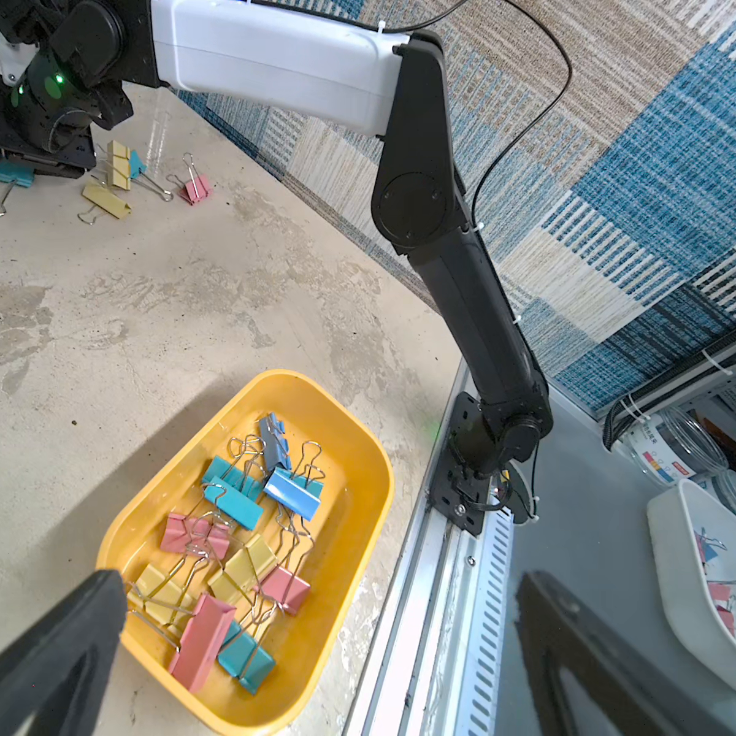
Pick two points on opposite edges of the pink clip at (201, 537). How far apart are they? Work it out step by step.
Real span ≈ 5.0 cm
Edge pixels: (164, 531), (229, 543)
Span in pixels = √((229 − 164)² + (543 − 531)²) = 66 px
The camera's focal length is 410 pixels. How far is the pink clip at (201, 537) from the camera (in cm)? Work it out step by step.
Depth = focal length × real span ÷ span in pixels = 410 × 5.0 ÷ 66 = 31.1 cm
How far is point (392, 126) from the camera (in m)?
0.298
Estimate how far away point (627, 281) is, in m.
0.619
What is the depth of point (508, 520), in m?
0.510
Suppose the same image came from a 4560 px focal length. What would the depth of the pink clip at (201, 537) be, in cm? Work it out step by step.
Depth = focal length × real span ÷ span in pixels = 4560 × 5.0 ÷ 66 = 345.5 cm
